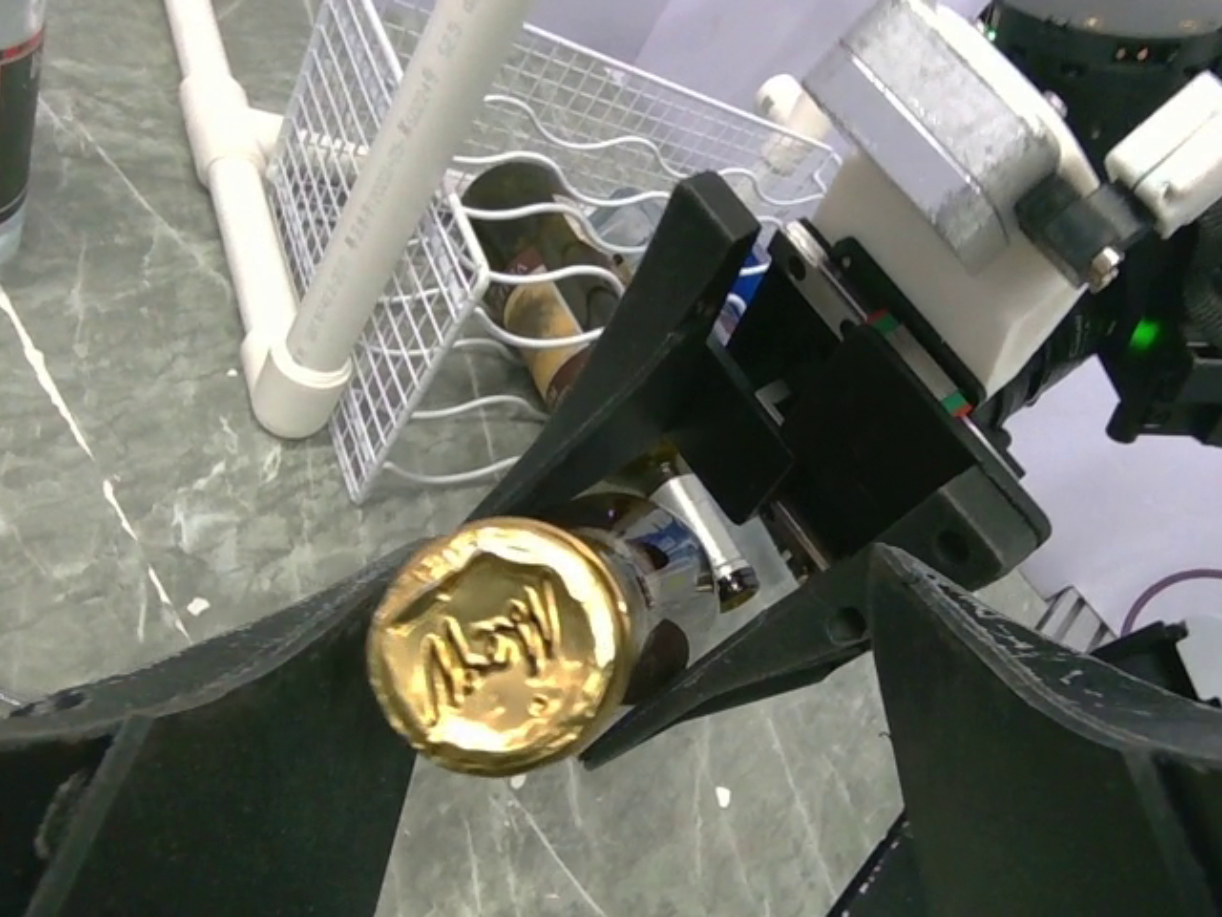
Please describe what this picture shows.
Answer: Black robotic grippers are positioned around a bottle with a shiny top above a grey-green marbled surface, beside a wire rack containing bottles and a frame of pale pipes.
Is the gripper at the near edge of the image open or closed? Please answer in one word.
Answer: Open
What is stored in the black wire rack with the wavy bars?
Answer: The wire rack is white; it holds bottles.
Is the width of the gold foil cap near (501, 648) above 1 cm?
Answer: Yes.
